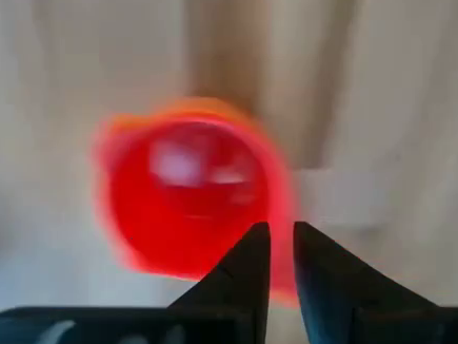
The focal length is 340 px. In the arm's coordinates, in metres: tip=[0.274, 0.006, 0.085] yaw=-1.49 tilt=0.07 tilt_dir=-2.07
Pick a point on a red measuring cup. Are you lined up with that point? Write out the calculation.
Red measuring cup: at (190, 187)
Where the gripper would land: (264, 161)
Offset right in the image ~ -0.040 m
Offset up in the image ~ -0.015 m
Image right, in the arm's axes = (cos(yaw), sin(yaw)) = (cos(-1.49), sin(-1.49)) = (0.081, -0.997)
Image up, in the arm's axes = (-sin(yaw), cos(yaw)) = (0.997, 0.081)
Move = offset right * image right + offset up * image up = -0.040 * (0.081, -0.997) + (-0.015) * (0.997, 0.081) = (-0.018, 0.039) m
Target = tip + move = (0.274, 0.006) + (-0.018, 0.039) = (0.256, 0.045) m
Distance to move = sqrt((-0.018)**2 + 0.039**2) = 0.043 m
Lined up (within 0.02 m)? 0.043 >= 0.02, so no
